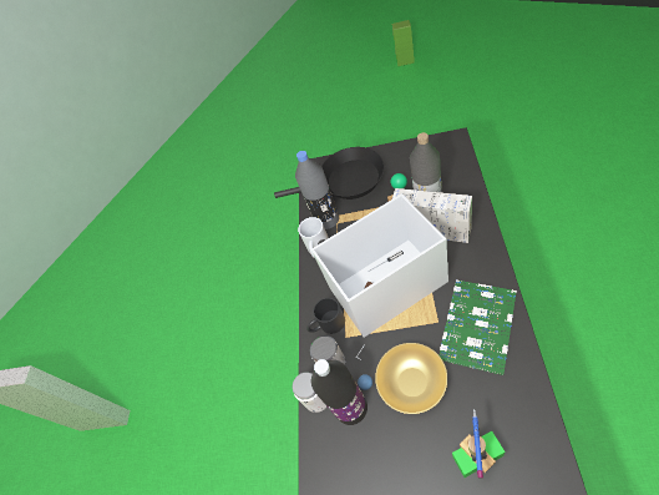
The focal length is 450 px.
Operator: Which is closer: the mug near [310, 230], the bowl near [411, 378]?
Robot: The bowl.
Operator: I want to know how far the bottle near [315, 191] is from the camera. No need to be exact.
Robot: 5 ft.
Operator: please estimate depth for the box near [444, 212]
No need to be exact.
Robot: 4 ft.
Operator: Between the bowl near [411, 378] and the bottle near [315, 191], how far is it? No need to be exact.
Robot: 2 ft.
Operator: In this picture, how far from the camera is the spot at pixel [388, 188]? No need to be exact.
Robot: 5 ft.
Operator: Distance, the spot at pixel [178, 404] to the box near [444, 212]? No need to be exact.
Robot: 5 ft.
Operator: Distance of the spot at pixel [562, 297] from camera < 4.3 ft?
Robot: No.
